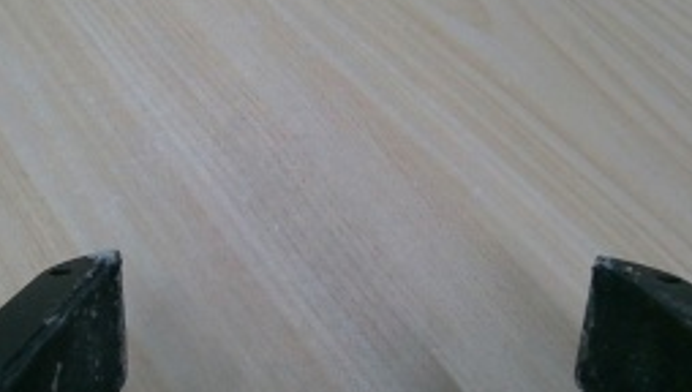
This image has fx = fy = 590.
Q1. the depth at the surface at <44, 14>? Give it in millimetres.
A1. 149 mm

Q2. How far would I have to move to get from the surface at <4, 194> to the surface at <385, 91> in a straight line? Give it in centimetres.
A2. 9.6 cm

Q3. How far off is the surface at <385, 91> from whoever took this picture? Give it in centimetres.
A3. 15.9 cm

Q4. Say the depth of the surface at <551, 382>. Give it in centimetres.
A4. 12.7 cm

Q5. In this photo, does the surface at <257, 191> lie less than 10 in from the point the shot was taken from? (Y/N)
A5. Y

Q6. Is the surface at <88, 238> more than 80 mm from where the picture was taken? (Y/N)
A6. Y

